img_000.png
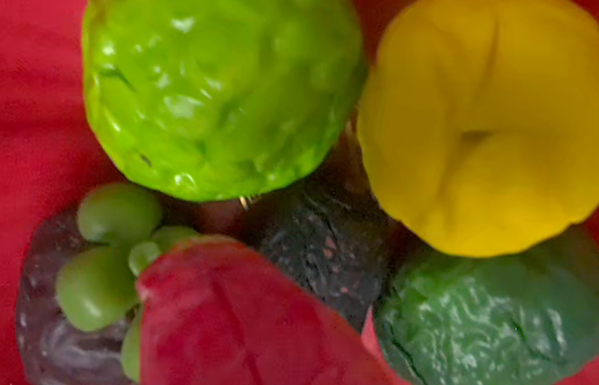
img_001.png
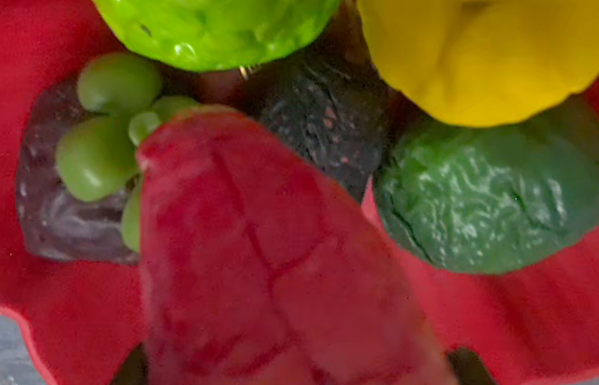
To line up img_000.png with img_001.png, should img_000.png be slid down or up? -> up
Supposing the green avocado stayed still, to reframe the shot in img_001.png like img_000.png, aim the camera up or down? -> up
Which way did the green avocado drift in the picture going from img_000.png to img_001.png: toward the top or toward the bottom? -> toward the top
